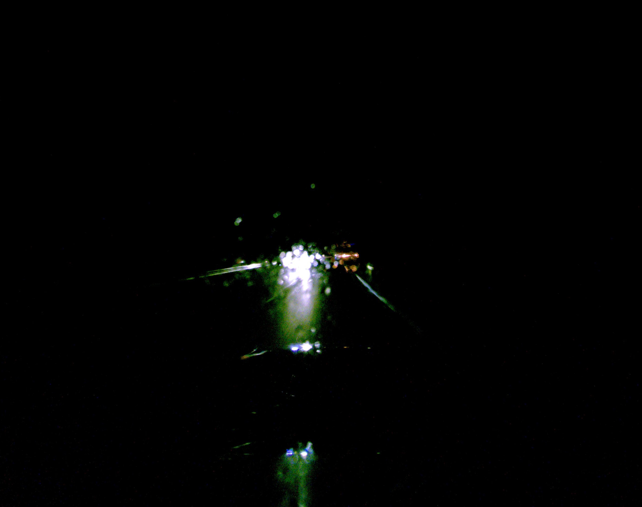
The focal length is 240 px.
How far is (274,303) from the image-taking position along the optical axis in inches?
298

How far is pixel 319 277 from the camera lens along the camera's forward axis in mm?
16022

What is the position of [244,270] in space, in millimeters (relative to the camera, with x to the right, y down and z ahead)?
(-5761, 1292, 17030)

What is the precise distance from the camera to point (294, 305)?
7205 millimetres

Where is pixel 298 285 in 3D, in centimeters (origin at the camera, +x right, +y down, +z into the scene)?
(-137, 163, 1204)

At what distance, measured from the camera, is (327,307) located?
6.99m

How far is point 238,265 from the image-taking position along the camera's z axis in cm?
1700

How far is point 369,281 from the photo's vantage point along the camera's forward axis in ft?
39.3

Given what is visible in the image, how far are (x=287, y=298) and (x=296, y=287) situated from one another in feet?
8.36

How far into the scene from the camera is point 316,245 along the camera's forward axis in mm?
71401

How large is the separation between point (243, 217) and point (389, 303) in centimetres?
1298

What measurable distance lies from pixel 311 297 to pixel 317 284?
3.55 metres

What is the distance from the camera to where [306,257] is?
2633cm

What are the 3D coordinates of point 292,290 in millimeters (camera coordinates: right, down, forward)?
(-1349, 1587, 9966)

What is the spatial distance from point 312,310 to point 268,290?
420 centimetres

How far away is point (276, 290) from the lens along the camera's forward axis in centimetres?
997
